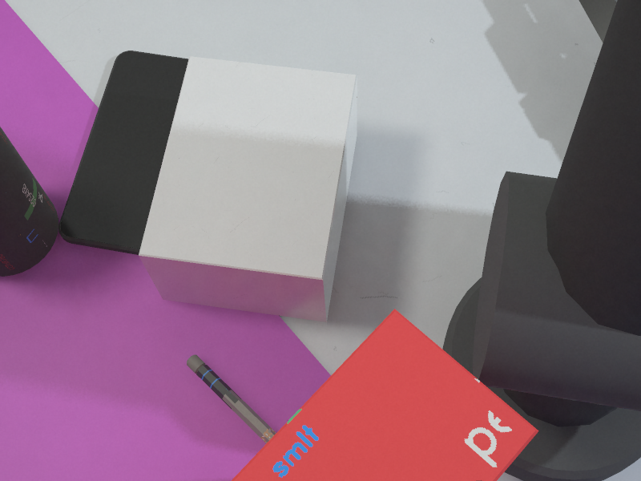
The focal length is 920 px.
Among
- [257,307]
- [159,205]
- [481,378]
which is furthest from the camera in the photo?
[257,307]

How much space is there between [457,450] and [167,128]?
0.42 metres

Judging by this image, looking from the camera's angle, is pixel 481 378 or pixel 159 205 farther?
pixel 159 205

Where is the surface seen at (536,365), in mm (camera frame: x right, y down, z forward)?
(94, 54, 399)

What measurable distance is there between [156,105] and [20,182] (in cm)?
13.3

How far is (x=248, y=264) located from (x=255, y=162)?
6.5 centimetres

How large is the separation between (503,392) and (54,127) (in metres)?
0.36

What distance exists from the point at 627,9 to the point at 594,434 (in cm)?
29.1

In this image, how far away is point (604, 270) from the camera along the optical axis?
0.36 m

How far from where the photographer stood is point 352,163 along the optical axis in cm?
62.5

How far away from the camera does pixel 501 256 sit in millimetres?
395

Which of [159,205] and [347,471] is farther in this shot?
[159,205]

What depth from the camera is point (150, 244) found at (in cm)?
52.2

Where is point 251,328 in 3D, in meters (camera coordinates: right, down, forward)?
(-0.044, 0.055, 0.577)

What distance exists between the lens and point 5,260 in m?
0.57

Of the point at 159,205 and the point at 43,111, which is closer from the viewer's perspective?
the point at 159,205

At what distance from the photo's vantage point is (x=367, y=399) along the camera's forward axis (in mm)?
270

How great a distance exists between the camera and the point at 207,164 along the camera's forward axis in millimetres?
542

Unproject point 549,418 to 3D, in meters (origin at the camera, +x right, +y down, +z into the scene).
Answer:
(0.126, 0.098, 0.506)

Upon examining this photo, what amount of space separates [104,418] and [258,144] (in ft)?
0.62

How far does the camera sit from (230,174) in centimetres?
53.9

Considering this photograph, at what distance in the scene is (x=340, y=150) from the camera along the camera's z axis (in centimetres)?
54.3

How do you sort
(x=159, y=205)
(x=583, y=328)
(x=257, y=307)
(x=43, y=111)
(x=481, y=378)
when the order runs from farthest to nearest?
1. (x=43, y=111)
2. (x=257, y=307)
3. (x=159, y=205)
4. (x=481, y=378)
5. (x=583, y=328)
